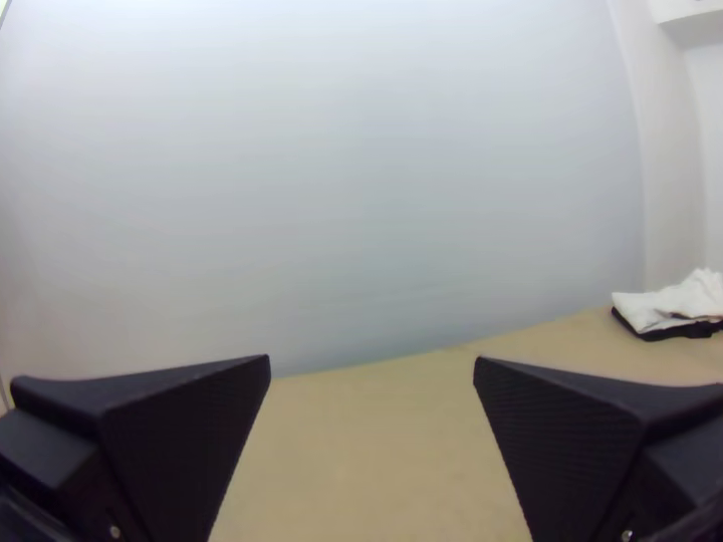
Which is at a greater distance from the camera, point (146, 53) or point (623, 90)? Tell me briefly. Point (623, 90) lies farther out.
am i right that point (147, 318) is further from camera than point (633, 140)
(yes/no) No.
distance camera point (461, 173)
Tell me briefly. Depth: 649 mm.
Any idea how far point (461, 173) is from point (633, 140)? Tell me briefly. Best guess: 800 mm.
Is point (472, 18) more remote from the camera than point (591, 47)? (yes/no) No.
